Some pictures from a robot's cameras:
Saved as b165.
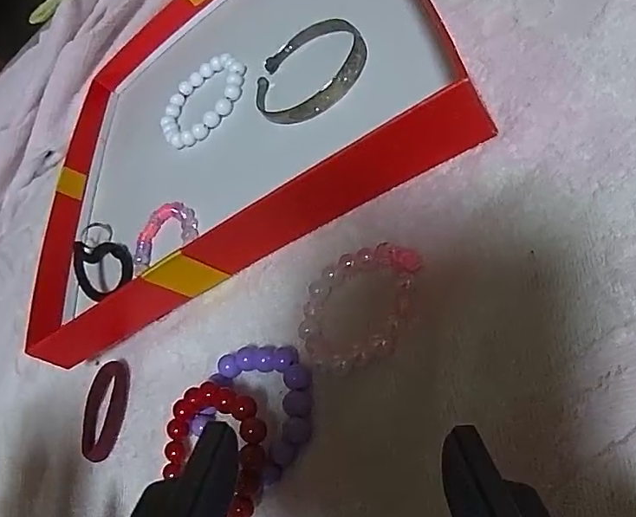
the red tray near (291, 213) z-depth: 7.9 inches
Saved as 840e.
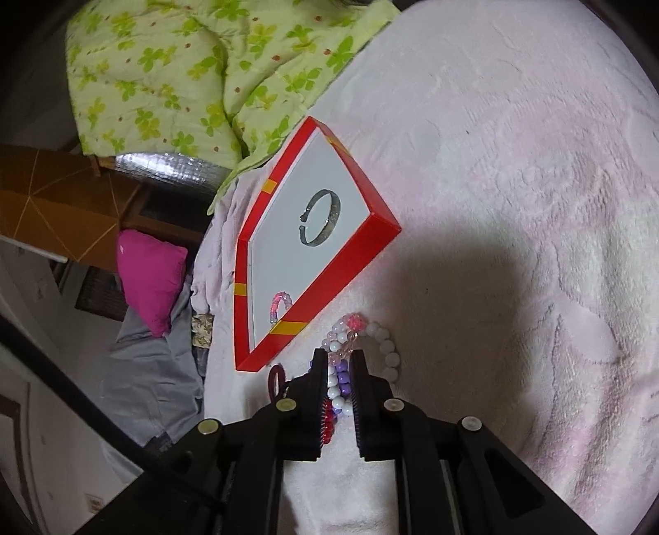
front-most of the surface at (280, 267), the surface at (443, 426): the surface at (443, 426)
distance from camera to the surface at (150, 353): 29.8 inches
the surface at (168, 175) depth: 32.8 inches
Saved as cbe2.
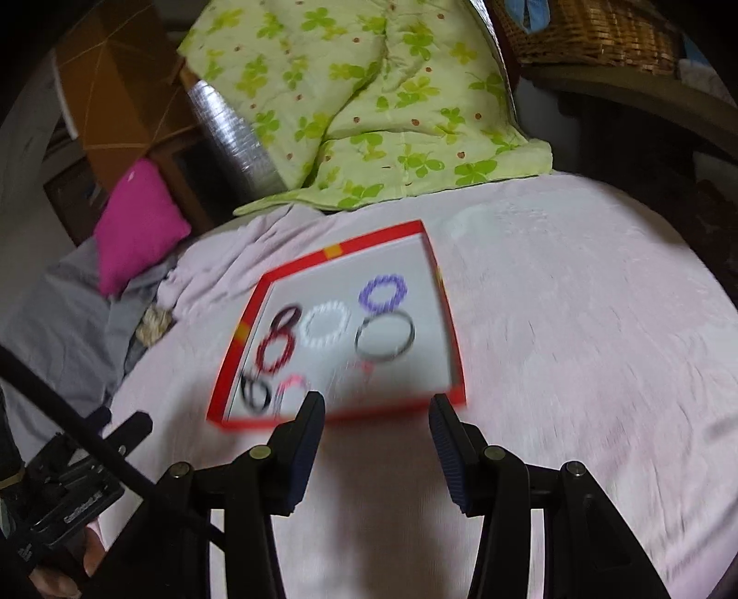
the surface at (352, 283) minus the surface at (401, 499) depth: 7.3 inches
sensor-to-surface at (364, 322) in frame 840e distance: 7.2 inches
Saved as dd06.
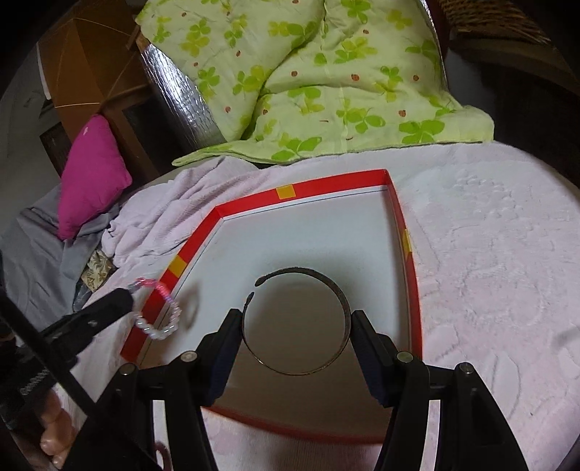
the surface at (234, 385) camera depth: 5.7 inches
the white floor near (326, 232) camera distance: 8.8 inches
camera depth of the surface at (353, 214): 9.1 inches
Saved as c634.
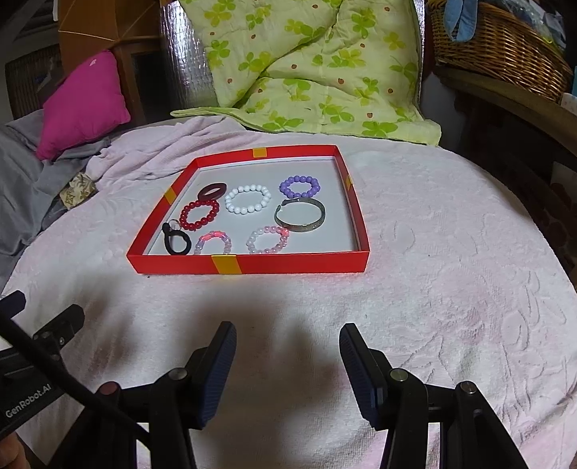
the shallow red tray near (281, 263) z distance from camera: 9.1 inches
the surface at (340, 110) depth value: 26.1 inches
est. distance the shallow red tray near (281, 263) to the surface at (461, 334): 7.6 inches
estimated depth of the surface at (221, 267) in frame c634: 9.4 inches
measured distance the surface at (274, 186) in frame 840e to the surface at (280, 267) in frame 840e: 6.5 inches
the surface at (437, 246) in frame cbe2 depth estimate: 14.8 inches
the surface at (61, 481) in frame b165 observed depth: 10.1 inches
